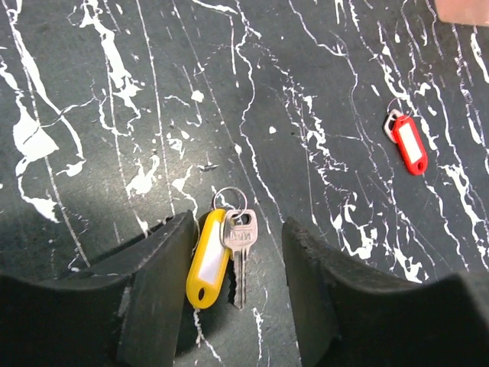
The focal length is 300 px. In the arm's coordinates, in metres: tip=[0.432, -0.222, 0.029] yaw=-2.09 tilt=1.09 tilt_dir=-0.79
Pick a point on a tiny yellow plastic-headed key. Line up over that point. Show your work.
Tiny yellow plastic-headed key: at (209, 263)
Where the gripper would land: (230, 223)
Offset right in the picture ≈ -0.012 m
Offset up in the picture ≈ -0.019 m
Picture right, in the arm's axes = (cos(yaw), sin(yaw)) = (cos(-2.09), sin(-2.09)) = (-0.496, -0.868)
Picture up, in the arm's axes = (-sin(yaw), cos(yaw)) = (0.868, -0.496)
Move = offset right × picture right + offset up × picture up = -0.012 × (-0.496, -0.868) + (-0.019) × (0.868, -0.496) = (-0.011, 0.020) m
Goal = tip + move = (0.432, -0.222) + (-0.011, 0.020) = (0.421, -0.202) m
Length of the move = √((-0.011)² + 0.020²) = 0.023 m
Lined up before the move (within 0.02 m)? 0.023 ≥ 0.02, so no
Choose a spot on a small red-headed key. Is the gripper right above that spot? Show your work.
Small red-headed key: at (399, 126)
Where the gripper would land: (230, 223)
Offset right in the picture ≈ 0.141 m
Offset up in the picture ≈ 0.075 m
Picture right, in the arm's axes = (cos(yaw), sin(yaw)) = (cos(-2.09), sin(-2.09)) = (-0.496, -0.868)
Picture up, in the arm's axes = (-sin(yaw), cos(yaw)) = (0.868, -0.496)
Move = offset right × picture right + offset up × picture up = 0.141 × (-0.496, -0.868) + 0.075 × (0.868, -0.496) = (-0.005, -0.160) m
Goal = tip + move = (0.432, -0.222) + (-0.005, -0.160) = (0.427, -0.382) m
Length of the move = √((-0.005)² + (-0.160)²) = 0.160 m
Lined up (within 0.02 m)? 0.160 ≥ 0.02, so no
